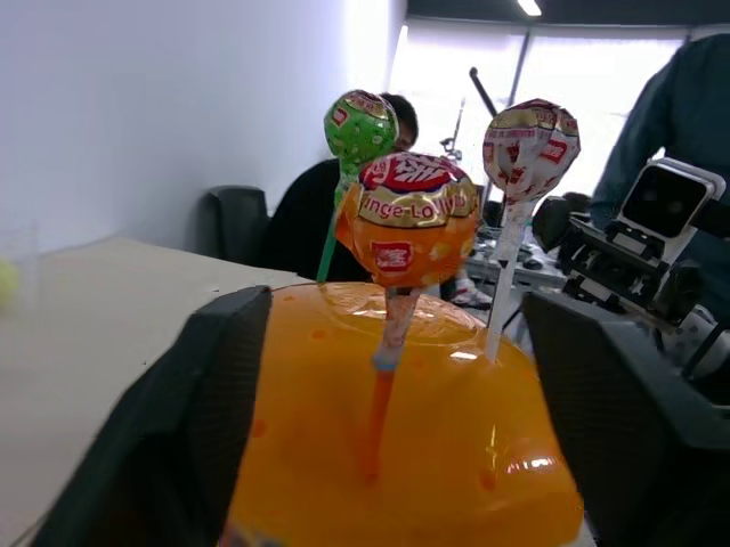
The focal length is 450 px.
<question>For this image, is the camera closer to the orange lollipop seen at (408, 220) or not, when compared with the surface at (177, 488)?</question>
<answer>nope</answer>
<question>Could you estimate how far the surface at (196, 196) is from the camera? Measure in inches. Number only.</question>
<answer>40.9</answer>
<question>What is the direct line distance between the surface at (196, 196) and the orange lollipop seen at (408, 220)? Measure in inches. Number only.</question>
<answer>40.4</answer>
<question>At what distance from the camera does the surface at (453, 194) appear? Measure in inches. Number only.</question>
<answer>4.7</answer>
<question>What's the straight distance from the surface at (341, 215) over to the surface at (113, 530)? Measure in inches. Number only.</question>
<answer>3.6</answer>
